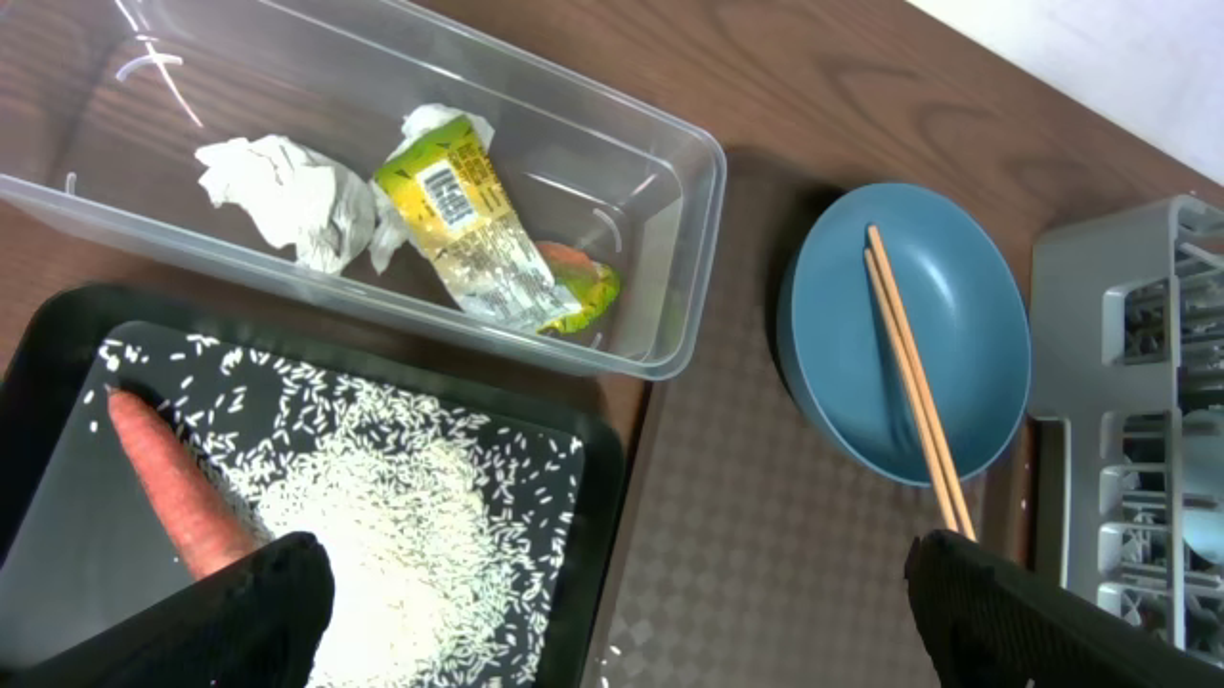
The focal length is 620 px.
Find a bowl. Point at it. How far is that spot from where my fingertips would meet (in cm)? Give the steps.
Where the fingertips would meet: pixel (610, 564), depth ≈ 9.5 cm
Bowl: pixel (962, 299), depth ≈ 46.1 cm
Forward = object depth - fingertip depth = 46.1 - 9.5 = 36.6 cm
Right of the fingertips ≈ 25.9 cm
Down from the fingertips ≈ -6.8 cm
Total distance = sqrt(forward^2 + right^2 + down^2) = sqrt(36.6^2 + 25.9^2 + (-6.8)^2) = 45.3 cm
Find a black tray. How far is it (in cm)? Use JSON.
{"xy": [87, 312], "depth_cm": 29.2}
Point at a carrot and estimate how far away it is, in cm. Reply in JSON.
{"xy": [211, 537], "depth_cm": 27.8}
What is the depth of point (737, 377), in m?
0.411
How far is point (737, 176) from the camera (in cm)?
43.8
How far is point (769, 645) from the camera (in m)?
0.387
